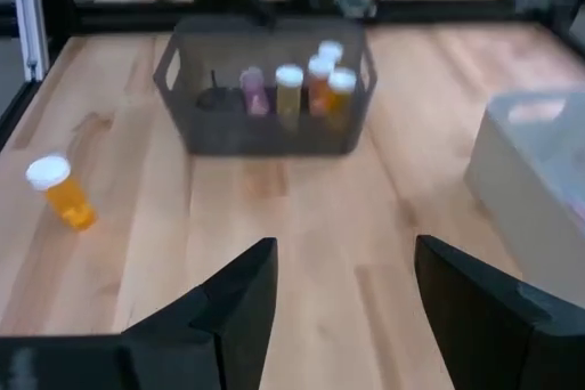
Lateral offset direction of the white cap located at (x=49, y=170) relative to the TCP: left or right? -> left
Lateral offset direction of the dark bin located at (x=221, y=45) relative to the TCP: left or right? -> left
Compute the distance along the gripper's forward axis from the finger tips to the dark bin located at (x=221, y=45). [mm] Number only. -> 331
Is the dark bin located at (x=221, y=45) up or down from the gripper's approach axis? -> up
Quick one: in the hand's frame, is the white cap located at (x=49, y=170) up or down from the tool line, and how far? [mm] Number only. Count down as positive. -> 23
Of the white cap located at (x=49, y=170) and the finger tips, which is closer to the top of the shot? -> the white cap located at (x=49, y=170)
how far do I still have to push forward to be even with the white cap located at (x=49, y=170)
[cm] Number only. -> 15.9
